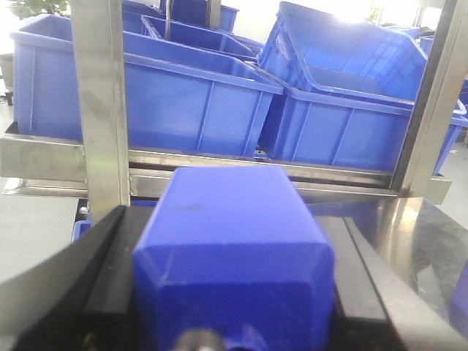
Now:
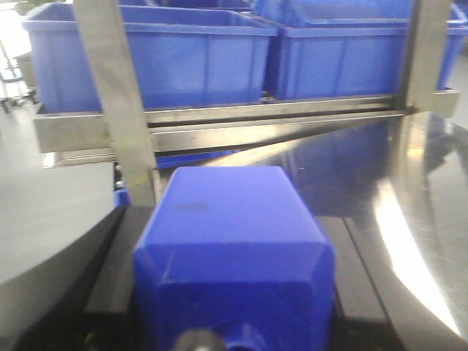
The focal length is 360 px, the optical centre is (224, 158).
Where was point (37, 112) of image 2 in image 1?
[6, 130]
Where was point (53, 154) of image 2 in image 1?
[16, 180]
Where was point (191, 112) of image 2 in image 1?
[180, 157]
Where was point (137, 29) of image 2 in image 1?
[137, 62]
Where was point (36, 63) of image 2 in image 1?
[18, 78]
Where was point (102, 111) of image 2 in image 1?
[81, 141]
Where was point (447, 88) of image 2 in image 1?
[441, 175]
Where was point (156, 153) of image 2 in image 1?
[131, 197]
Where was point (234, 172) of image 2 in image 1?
moved
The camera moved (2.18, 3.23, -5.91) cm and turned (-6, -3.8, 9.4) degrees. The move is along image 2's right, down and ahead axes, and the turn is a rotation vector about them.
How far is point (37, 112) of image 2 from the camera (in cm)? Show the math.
Same point in image 1: (6, 130)
Lens distortion: small
Without the rotation = (6, 130) rotated by (6, 3.8, -9.4) degrees = (31, 127)
Parallax in y = 127 - 112 = 15 px
Pixels from centre = 127 - 158 = -31 px
Depth = (focal length × move down - pixels from centre × move ahead) / parallax = (360 × 3.23 - (-31) × (-5.91)) / 15 = (1162.8 - 183.21) / 15 = 979.59 / 15 = 65.3 cm
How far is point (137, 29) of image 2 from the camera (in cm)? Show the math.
Same point in image 1: (137, 62)
Lens distortion: small
Without the rotation = (137, 62) rotated by (6, 3.8, -9.4) degrees = (142, 36)
Parallax in y = 36 - 29 = 7 px, too small to triangulate
Estimated depth ≈ 65.2 cm
